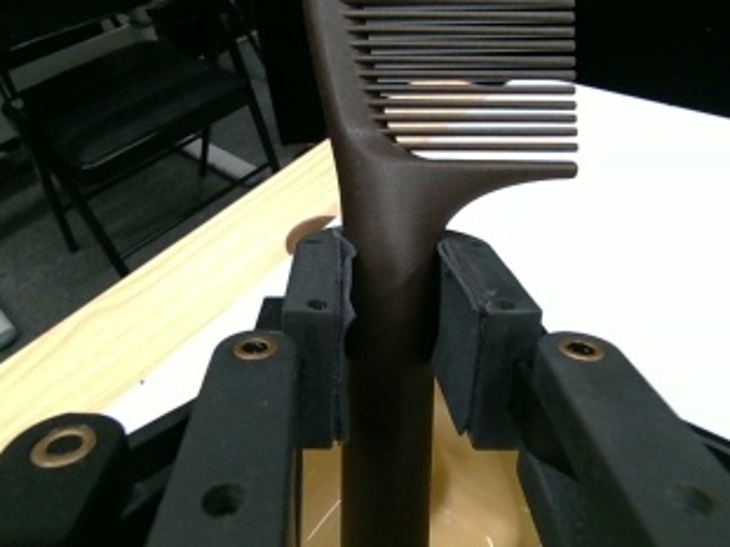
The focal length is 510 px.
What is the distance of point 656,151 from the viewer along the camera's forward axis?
35.8cm

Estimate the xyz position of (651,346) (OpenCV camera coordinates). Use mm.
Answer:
(137, 35, 247)

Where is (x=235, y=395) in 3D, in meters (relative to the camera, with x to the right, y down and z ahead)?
(-0.016, 0.015, 0.064)

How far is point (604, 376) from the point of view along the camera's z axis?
6.8 cm

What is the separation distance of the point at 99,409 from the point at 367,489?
8.52 inches

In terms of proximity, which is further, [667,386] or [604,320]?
[604,320]

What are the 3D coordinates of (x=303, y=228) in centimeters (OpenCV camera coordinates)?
(-4.1, -3.0, 33.9)

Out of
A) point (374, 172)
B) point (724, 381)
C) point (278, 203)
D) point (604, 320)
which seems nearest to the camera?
point (374, 172)

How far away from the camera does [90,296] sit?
120.7 cm

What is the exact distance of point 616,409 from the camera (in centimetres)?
6.2

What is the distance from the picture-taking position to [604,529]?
0.055 m

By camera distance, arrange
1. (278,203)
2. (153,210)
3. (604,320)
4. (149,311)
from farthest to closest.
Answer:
(153,210), (278,203), (149,311), (604,320)

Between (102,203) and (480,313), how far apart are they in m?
1.594

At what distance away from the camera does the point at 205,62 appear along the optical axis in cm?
107.4

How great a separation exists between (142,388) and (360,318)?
0.190 m

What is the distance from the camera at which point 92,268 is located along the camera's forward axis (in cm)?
127.7

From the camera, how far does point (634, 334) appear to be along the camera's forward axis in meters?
0.252

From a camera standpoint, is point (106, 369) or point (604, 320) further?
point (106, 369)

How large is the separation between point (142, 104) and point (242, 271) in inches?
30.97

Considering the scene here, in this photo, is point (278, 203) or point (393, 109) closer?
point (393, 109)

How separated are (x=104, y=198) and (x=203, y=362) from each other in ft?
4.623

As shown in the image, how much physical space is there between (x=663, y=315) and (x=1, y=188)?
1.872 metres

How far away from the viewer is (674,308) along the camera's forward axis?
26.1 cm
